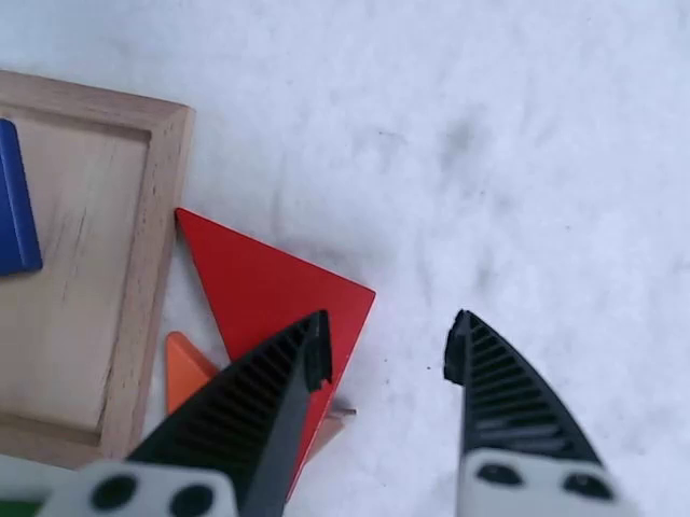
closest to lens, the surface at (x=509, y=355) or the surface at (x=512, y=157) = surface at (x=509, y=355)
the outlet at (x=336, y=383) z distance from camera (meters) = not visible
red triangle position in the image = (x=270, y=292)
